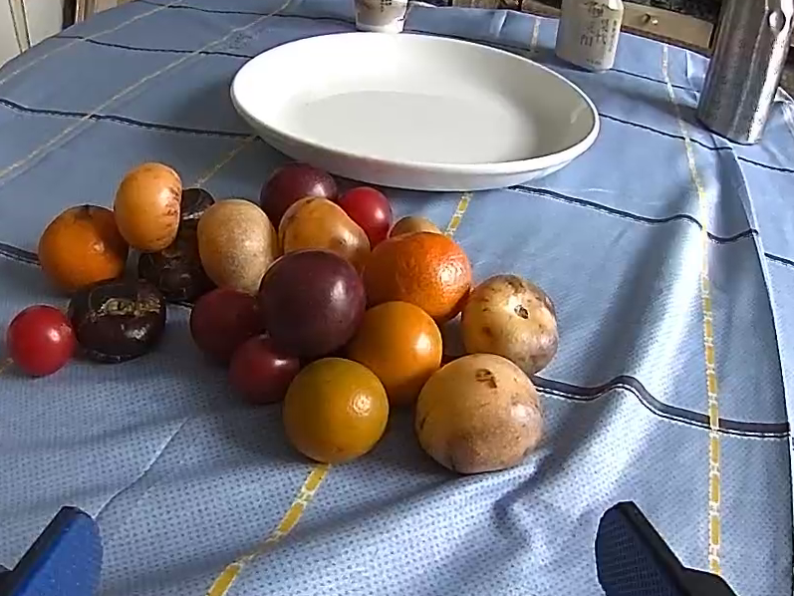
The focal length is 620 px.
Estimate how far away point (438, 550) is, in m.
0.192
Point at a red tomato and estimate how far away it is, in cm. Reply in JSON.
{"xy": [40, 339], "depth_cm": 23.3}
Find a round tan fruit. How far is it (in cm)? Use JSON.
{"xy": [477, 412], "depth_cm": 20.4}
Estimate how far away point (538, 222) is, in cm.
34.6
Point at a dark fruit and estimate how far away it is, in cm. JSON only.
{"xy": [311, 294], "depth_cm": 21.8}
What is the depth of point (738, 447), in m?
0.226
